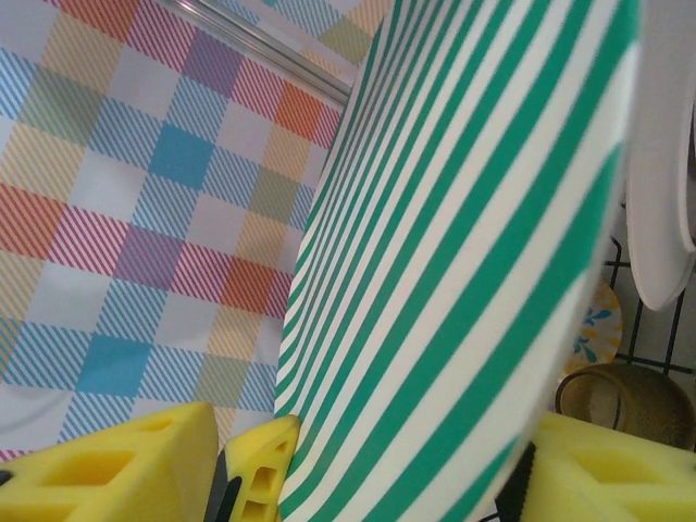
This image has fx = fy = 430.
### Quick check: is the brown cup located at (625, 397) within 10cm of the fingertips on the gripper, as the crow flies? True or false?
false

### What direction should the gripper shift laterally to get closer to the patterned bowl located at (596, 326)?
right

